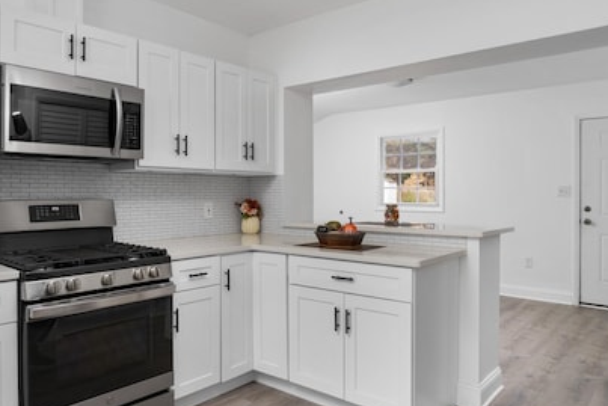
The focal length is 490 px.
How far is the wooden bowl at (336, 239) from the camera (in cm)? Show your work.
Edge pixels: (317, 239), (363, 239)
Actual size ≈ 27.7 cm
Size in pixels = 363 - 317 = 46 px
Distance = focal length * actual size / size in pixels = 490 * 27.7 / 46 = 295.1 cm
